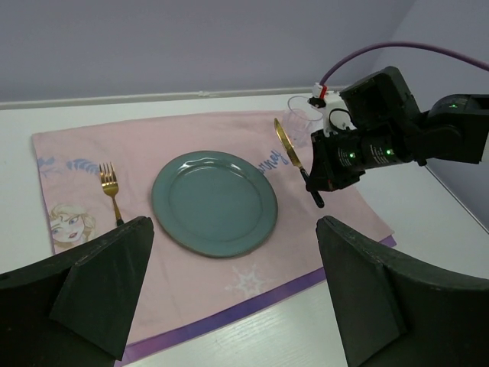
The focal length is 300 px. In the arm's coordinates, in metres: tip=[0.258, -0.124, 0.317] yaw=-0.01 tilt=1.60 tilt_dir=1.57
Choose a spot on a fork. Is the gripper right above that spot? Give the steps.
Fork: pixel (108, 172)
Where the gripper would land: (182, 355)
Error right in the picture ≈ -0.166 m
Error up in the picture ≈ 0.270 m
Picture right, in the arm's axes = (cos(yaw), sin(yaw)) = (cos(-0.01), sin(-0.01)) = (1.000, -0.010)
Picture up, in the arm's axes = (-sin(yaw), cos(yaw)) = (0.010, 1.000)
Move = error right * picture right + error up * picture up = -0.166 * (1.000, -0.010) + 0.270 * (0.010, 1.000) = (-0.163, 0.272) m
Target = tip + move = (0.258, -0.124) + (-0.163, 0.272) = (0.095, 0.148) m
Distance to move = sqrt((-0.163)^2 + 0.272^2) = 0.317 m
Lined up (within 0.02 m)? 0.317 >= 0.02, so no
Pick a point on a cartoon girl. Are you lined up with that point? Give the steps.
Cartoon girl: pixel (72, 225)
Where the gripper would land: (182, 355)
Error right in the picture ≈ -0.186 m
Error up in the picture ≈ 0.160 m
Picture right, in the arm's axes = (cos(yaw), sin(yaw)) = (cos(-0.01), sin(-0.01)) = (1.000, -0.010)
Picture up, in the arm's axes = (-sin(yaw), cos(yaw)) = (0.010, 1.000)
Move = error right * picture right + error up * picture up = -0.186 * (1.000, -0.010) + 0.160 * (0.010, 1.000) = (-0.184, 0.162) m
Target = tip + move = (0.258, -0.124) + (-0.184, 0.162) = (0.074, 0.038) m
Distance to move = sqrt((-0.184)^2 + 0.162^2) = 0.245 m
Lined up (within 0.02 m)? 0.245 >= 0.02, so no
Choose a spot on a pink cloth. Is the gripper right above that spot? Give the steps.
Pink cloth: pixel (187, 287)
Where the gripper would land: (182, 355)
Error right in the picture ≈ -0.006 m
Error up in the picture ≈ 0.087 m
Picture right, in the arm's axes = (cos(yaw), sin(yaw)) = (cos(-0.01), sin(-0.01)) = (1.000, -0.010)
Picture up, in the arm's axes = (-sin(yaw), cos(yaw)) = (0.010, 1.000)
Move = error right * picture right + error up * picture up = -0.006 * (1.000, -0.010) + 0.087 * (0.010, 1.000) = (-0.005, 0.087) m
Target = tip + move = (0.258, -0.124) + (-0.005, 0.087) = (0.253, -0.037) m
Distance to move = sqrt((-0.005)^2 + 0.087^2) = 0.087 m
Lined up (within 0.02 m)? 0.087 >= 0.02, so no
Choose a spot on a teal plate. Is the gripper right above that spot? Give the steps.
Teal plate: pixel (215, 202)
Where the gripper would land: (182, 355)
Error right in the picture ≈ 0.023 m
Error up in the picture ≈ 0.237 m
Picture right, in the arm's axes = (cos(yaw), sin(yaw)) = (cos(-0.01), sin(-0.01)) = (1.000, -0.010)
Picture up, in the arm's axes = (-sin(yaw), cos(yaw)) = (0.010, 1.000)
Move = error right * picture right + error up * picture up = 0.023 * (1.000, -0.010) + 0.237 * (0.010, 1.000) = (0.025, 0.237) m
Target = tip + move = (0.258, -0.124) + (0.025, 0.237) = (0.283, 0.113) m
Distance to move = sqrt(0.025^2 + 0.237^2) = 0.238 m
Lined up (within 0.02 m)? 0.238 >= 0.02, so no
